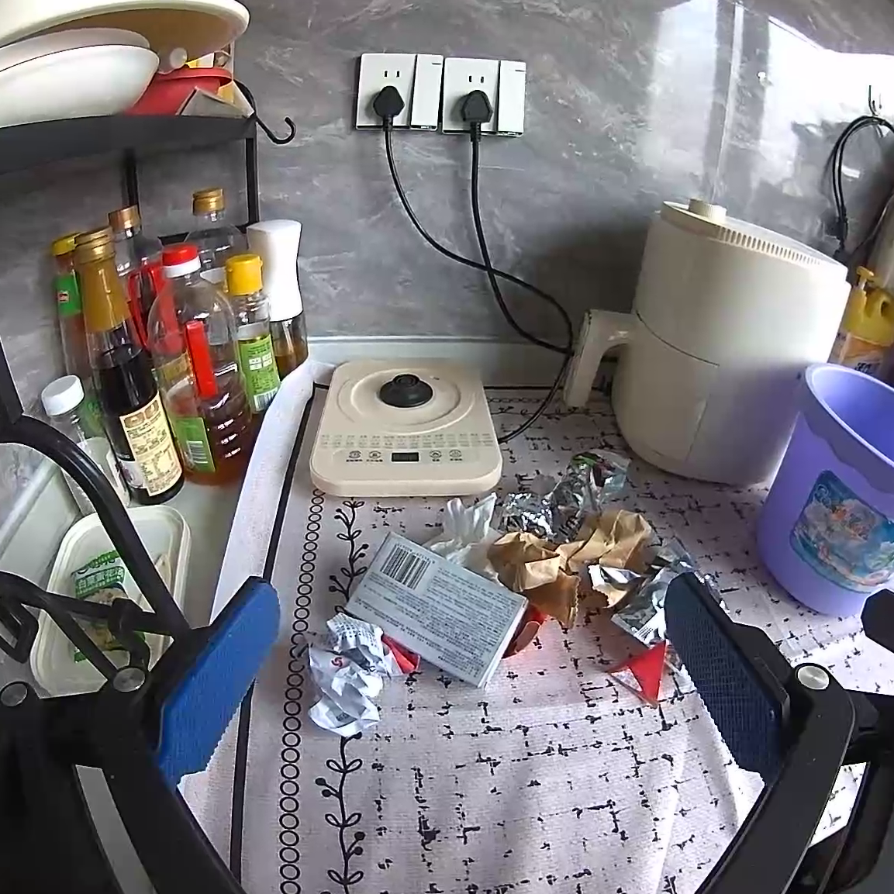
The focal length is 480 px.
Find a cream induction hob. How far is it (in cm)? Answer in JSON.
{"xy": [402, 426], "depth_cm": 45.8}
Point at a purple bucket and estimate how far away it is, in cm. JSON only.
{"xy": [871, 475], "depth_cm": 23.4}
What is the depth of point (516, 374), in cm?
59.3
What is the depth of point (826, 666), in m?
0.276
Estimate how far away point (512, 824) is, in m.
0.202
